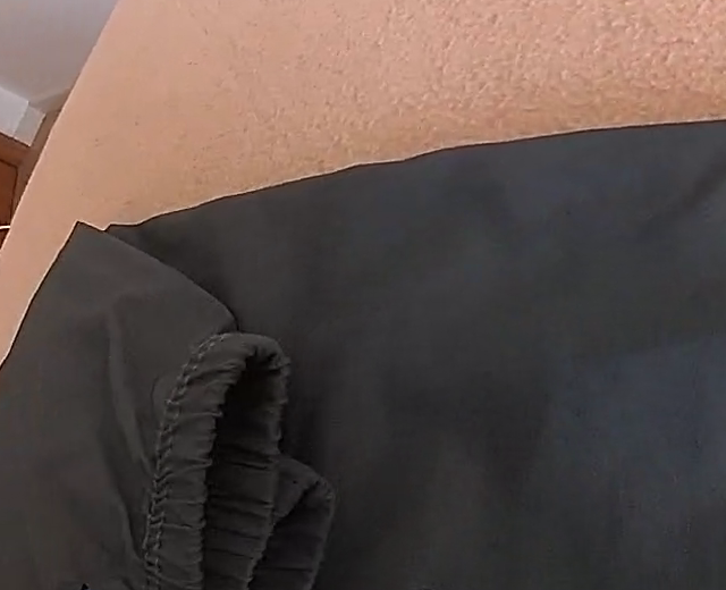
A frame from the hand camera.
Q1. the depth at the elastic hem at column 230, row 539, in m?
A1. about 0.139 metres

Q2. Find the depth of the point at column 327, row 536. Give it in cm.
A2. about 14.5 centimetres

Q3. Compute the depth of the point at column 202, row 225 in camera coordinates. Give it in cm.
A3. about 21.3 centimetres

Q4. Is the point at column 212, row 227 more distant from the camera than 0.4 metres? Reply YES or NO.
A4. NO

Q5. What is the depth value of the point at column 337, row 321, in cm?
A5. about 16.4 centimetres

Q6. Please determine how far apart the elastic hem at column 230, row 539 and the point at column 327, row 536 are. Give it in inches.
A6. about 0.8 inches

